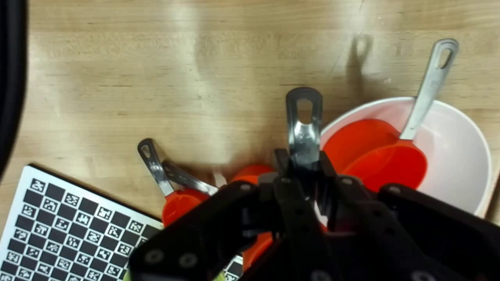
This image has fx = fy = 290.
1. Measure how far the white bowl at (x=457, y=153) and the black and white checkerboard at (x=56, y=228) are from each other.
about 447 millimetres
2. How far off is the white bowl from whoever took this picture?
about 264 millimetres
